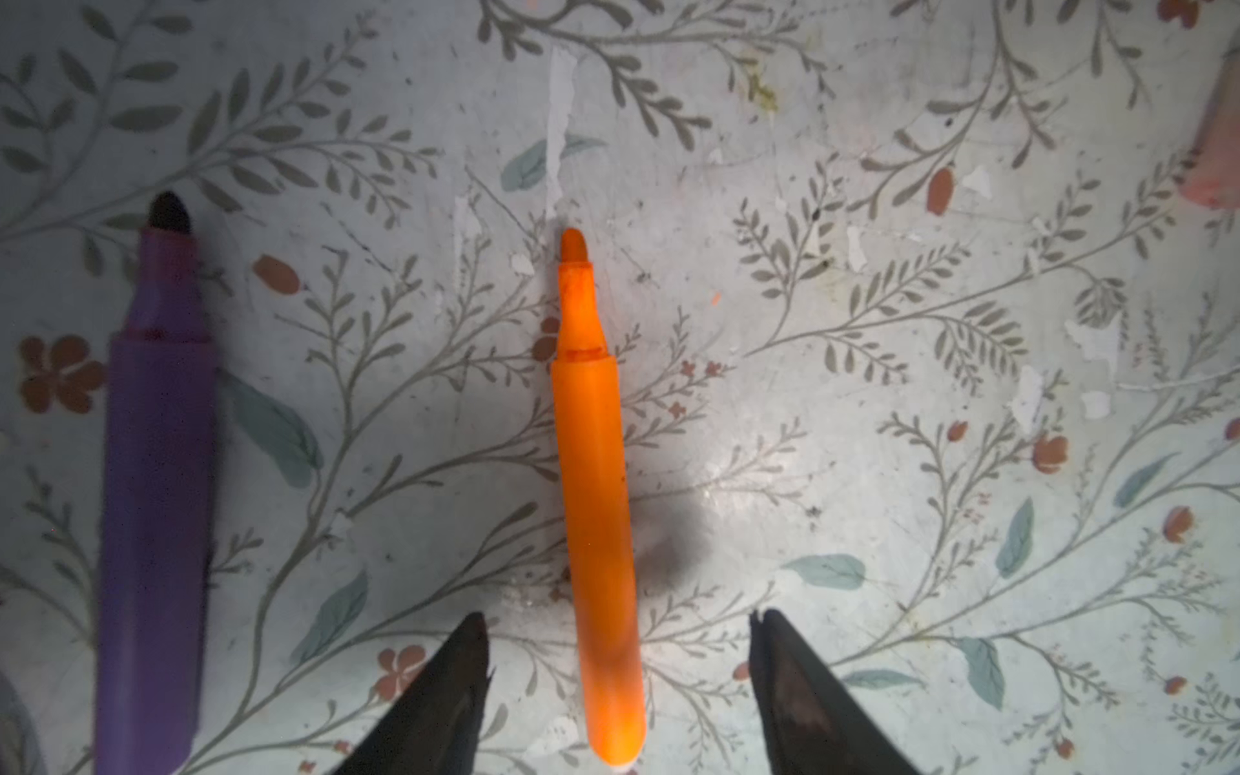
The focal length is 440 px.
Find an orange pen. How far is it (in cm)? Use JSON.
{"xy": [591, 477], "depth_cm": 9.6}
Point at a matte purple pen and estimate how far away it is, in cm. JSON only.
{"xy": [161, 367], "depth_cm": 8.4}
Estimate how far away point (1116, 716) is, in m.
0.147
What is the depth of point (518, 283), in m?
0.100
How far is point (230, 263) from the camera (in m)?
0.092
